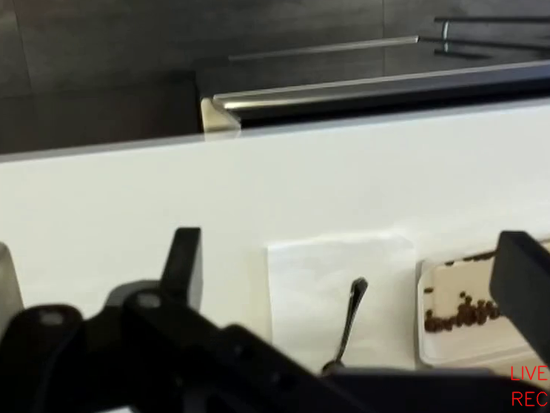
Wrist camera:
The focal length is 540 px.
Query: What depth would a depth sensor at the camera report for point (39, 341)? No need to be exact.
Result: about 0.10 metres
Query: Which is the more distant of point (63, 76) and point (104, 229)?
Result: point (63, 76)
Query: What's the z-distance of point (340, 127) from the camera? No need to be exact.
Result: about 0.59 metres
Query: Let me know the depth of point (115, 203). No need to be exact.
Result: about 0.58 metres
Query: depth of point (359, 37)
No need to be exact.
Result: about 1.40 metres
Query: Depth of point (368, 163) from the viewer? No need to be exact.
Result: about 0.61 metres
